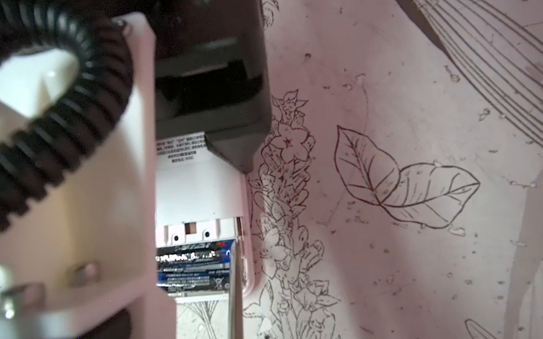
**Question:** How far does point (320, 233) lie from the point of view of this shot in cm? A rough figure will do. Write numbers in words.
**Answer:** Seventeen centimetres.

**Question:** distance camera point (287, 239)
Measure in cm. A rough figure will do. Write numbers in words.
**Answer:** Seventeen centimetres.

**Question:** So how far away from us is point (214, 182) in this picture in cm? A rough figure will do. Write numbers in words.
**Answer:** Seventeen centimetres.

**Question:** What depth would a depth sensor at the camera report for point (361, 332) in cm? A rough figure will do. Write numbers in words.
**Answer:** Sixteen centimetres.

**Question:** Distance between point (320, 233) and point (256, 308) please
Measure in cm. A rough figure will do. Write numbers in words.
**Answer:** Five centimetres.

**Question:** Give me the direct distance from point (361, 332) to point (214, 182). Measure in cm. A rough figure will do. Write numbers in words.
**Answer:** Nine centimetres.

